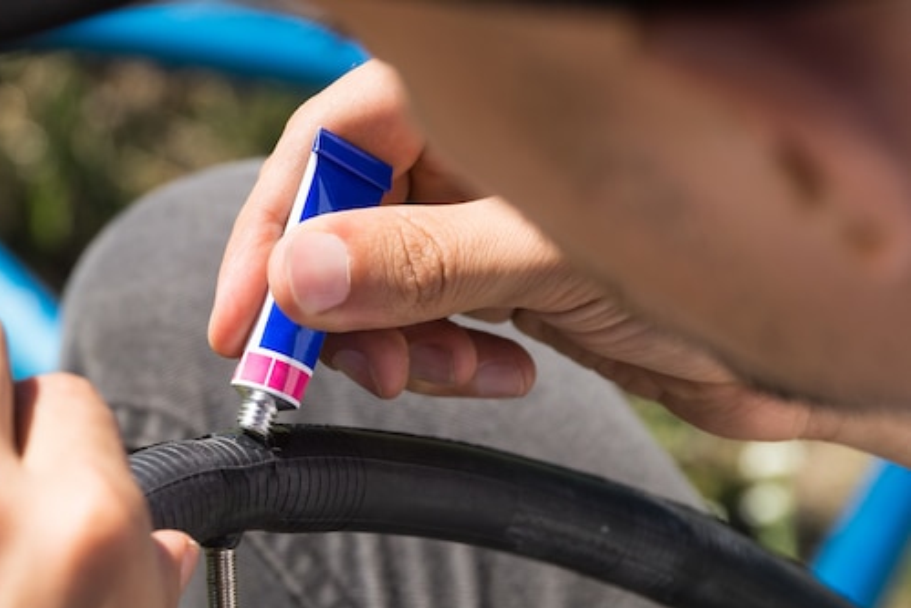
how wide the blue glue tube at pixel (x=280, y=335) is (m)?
about 0.012 metres
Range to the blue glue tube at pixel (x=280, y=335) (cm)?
about 40.1 centimetres
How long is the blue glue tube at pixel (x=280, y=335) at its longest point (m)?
about 0.055 metres
